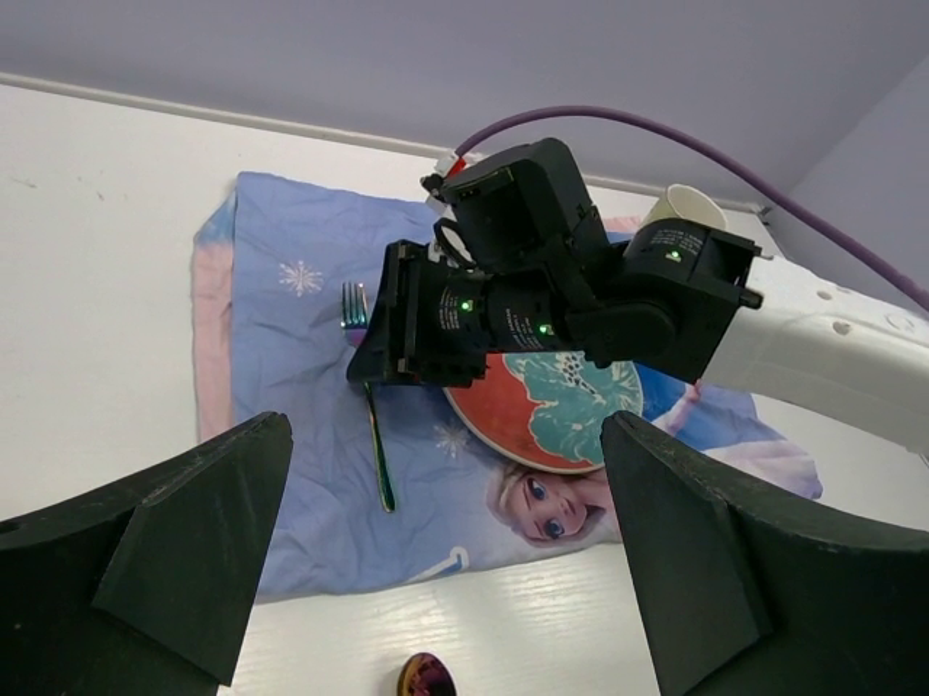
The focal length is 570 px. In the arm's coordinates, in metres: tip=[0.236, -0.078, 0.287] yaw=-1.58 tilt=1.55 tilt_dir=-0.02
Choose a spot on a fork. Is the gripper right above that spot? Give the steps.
Fork: pixel (353, 290)
Spot straight below the gripper: (312, 637)
Gap right in the image ~ -0.011 m, after correcting for the viewing angle (in raw pixels, the point is right of the landing spot)
Gap up in the image ~ 0.291 m
Image right, in the arm's axes = (cos(yaw), sin(yaw)) = (cos(-1.58), sin(-1.58)) = (-0.009, -1.000)
Image up, in the arm's axes = (-sin(yaw), cos(yaw)) = (1.000, -0.009)
Move = gap right * image right + gap up * image up = -0.011 * (-0.009, -1.000) + 0.291 * (1.000, -0.009) = (0.291, 0.008) m
New position = tip + move = (0.236, -0.078) + (0.291, 0.008) = (0.527, -0.070) m
Distance to move = sqrt(0.291**2 + 0.008**2) = 0.291 m
Lined up (within 0.02 m)? 0.291 >= 0.02, so no
